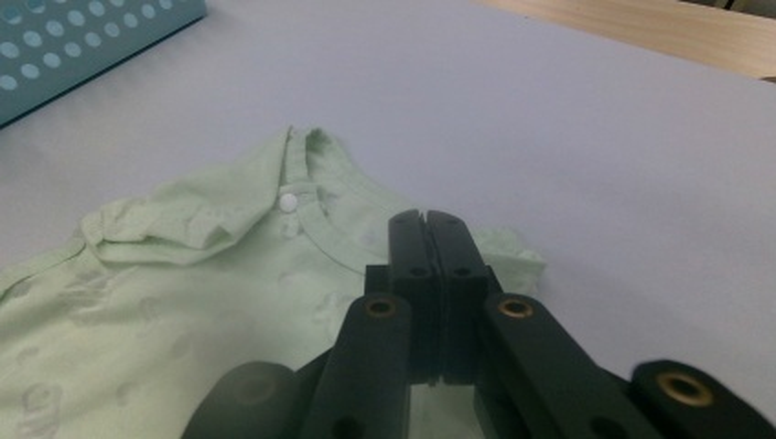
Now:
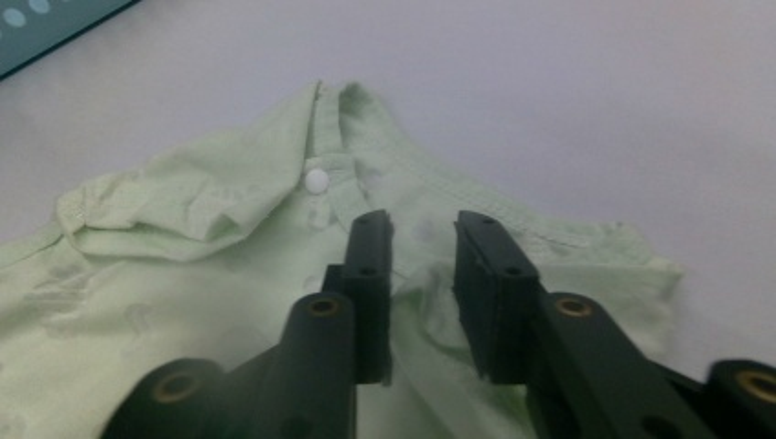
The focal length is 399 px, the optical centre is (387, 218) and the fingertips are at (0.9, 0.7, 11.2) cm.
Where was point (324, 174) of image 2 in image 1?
[294, 197]
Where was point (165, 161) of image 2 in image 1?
[168, 189]
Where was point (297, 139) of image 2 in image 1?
[273, 171]
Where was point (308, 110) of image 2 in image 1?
[282, 149]
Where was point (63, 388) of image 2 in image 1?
[90, 362]
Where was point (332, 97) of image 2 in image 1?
[300, 139]
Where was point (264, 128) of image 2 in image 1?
[248, 163]
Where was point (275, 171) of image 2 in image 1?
[256, 195]
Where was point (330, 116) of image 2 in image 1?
[299, 153]
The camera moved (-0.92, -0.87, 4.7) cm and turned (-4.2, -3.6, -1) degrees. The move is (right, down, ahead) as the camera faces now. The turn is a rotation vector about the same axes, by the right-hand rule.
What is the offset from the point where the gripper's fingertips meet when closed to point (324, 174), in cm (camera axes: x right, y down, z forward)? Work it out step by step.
In image 1: (294, 197)
Lens distortion: small
Corrected for the turn = (294, 197) rotated by (4.2, 3.6, 1) degrees = (320, 167)
Shift in y = 167 − 174 = -7 px, too small to triangulate
Depth ≈ 14.3 cm
Right of the camera = (x − centre x) × depth / focal length = (324 − 387) × 14.3 / 399 = -2.3 cm
Down from the camera = (y − centre y) × depth / focal length = (174 − 218) × 14.3 / 399 = -1.6 cm
From the fingertips = (right, down, depth) − fingertips = (-2.3, -1.6, 14.3) − (0.9, 0.7, 11.2) = (-3.2, -2.3, 3.1) cm
Between the fingers? no
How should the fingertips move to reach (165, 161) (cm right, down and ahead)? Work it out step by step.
In image 1: (168, 189)
Lens distortion: small
Corrected for the turn = (168, 189) rotated by (4.2, 3.6, 1) degrees = (199, 157)
Shift in x = 199 − 165 = 34 px
Pixels from centre = 199 − 387 = -188 px
Depth = (focal length × move right − pixels from centre × move ahead) / shift = (399 × (-0.92) − (-188) × 4.7) / 34 = (-367.08 − (-883.6)) / 34 = 516.52 / 34 = 15.2 cm
Right of the camera = (x − centre x) × depth / focal length = (165 − 387) × 15.2 / 399 = -8.5 cm
Down from the camera = (y − centre y) × depth / focal length = (161 − 218) × 15.2 / 399 = -2.2 cm
From the fingertips = (right, down, depth) − fingertips = (-8.5, -2.2, 15.2) − (0.9, 0.7, 11.2) = (-9.4, -2.9, 4.0) cm
Between the fingers? no
